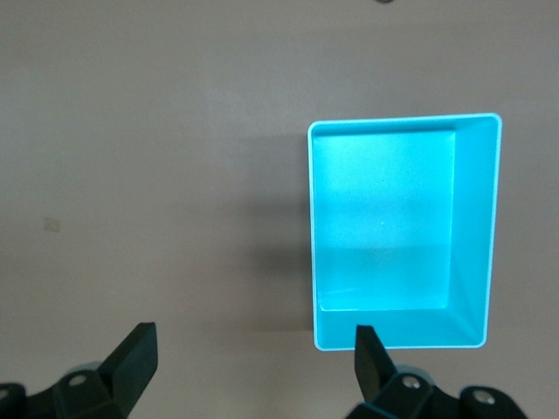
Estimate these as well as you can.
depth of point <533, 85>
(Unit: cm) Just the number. 49.8
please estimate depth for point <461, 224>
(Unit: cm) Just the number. 51.1
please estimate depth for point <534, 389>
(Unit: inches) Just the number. 23.1
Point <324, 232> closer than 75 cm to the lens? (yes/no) Yes.
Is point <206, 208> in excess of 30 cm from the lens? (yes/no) Yes.
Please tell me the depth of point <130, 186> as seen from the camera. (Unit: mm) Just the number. 553
